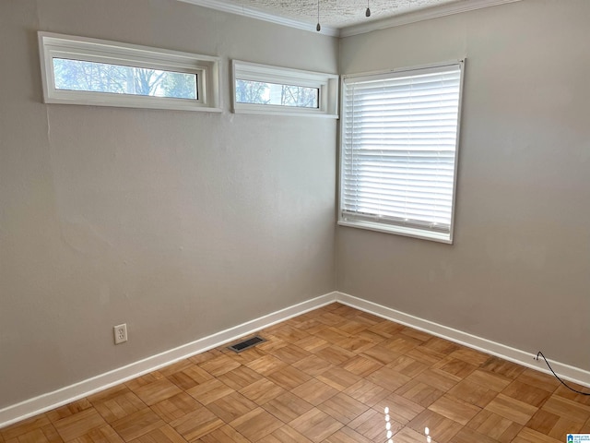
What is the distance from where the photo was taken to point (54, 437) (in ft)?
7.02

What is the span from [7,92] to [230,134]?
4.22 ft

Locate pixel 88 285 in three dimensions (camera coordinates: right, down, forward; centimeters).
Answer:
(-118, 37, 246)

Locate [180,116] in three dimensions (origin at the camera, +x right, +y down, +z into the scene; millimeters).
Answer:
(-718, -655, 2693)

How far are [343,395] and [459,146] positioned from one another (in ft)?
5.88

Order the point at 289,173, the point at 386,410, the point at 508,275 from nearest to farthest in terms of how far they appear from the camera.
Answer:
the point at 386,410, the point at 508,275, the point at 289,173

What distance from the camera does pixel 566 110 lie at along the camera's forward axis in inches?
97.2

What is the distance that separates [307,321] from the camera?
3518 mm

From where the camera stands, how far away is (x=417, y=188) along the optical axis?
323 cm

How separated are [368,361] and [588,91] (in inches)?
81.4

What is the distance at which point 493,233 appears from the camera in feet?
9.36

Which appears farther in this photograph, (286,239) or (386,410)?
(286,239)

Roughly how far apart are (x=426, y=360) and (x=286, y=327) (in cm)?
109

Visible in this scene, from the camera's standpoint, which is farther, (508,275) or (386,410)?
(508,275)

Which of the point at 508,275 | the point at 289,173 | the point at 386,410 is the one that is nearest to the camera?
the point at 386,410

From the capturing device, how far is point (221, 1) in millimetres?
2732

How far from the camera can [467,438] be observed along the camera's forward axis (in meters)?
2.13

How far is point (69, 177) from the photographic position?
2312 mm

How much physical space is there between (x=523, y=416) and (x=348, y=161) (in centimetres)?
223

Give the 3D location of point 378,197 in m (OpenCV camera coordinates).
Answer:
(0.68, -0.20, 3.51)

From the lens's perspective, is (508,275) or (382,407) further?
(508,275)

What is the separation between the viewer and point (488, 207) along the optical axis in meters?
2.86

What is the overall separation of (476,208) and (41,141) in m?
2.64
